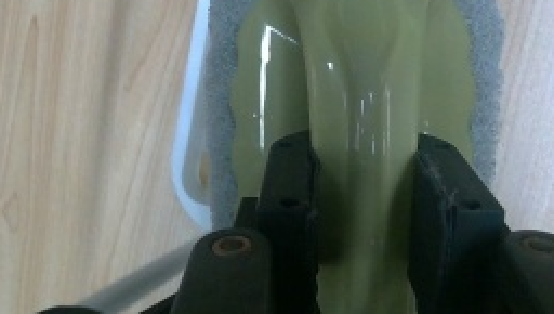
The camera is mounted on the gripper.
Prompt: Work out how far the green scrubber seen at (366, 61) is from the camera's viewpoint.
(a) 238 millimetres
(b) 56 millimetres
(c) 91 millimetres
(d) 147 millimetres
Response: (c)

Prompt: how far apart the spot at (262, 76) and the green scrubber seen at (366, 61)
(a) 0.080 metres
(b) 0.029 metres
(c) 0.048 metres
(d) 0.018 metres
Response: (b)

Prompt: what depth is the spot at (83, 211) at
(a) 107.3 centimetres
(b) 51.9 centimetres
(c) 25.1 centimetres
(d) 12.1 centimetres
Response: (c)

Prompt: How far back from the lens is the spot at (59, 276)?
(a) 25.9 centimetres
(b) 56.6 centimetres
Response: (a)

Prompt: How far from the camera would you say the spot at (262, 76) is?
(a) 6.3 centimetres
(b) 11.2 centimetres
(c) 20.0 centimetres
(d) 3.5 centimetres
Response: (b)

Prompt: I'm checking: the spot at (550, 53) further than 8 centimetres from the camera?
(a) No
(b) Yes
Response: (b)

